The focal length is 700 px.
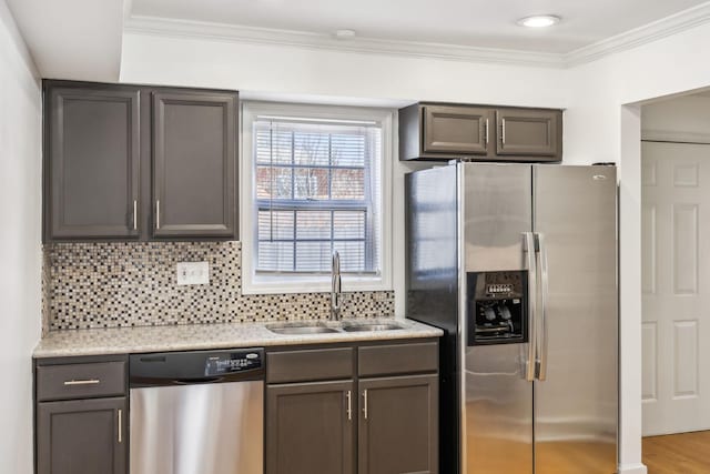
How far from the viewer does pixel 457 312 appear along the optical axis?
3.65 metres

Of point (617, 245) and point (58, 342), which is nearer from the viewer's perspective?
point (58, 342)

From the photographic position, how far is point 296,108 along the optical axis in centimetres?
409

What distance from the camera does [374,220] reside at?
14.1 ft

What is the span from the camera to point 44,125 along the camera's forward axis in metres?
3.38

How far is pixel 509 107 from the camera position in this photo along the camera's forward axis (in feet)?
13.6

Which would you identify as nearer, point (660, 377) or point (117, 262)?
point (117, 262)

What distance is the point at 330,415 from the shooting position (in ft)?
11.6

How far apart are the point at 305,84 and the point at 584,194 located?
163cm

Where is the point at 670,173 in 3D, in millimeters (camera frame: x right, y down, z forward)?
(2150, -431, 4770)

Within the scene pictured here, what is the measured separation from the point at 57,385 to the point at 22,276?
1.88ft

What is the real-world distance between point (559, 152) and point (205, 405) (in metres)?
2.51

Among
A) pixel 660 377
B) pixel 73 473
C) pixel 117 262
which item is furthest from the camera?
pixel 660 377

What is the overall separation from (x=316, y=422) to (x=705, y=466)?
2.43m

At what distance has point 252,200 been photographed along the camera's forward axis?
4.03 m

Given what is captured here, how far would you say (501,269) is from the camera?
368cm

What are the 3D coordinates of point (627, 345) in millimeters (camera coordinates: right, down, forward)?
(1543, 616, 3969)

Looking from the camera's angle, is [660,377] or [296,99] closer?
[296,99]

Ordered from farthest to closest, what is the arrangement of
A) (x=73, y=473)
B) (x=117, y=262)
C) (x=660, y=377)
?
(x=660, y=377) → (x=117, y=262) → (x=73, y=473)

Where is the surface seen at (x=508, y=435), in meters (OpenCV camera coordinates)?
(0.81, 1.05, 3.71)

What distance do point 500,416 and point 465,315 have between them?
58 cm

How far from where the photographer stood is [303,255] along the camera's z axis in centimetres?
416

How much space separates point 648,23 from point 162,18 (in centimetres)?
247
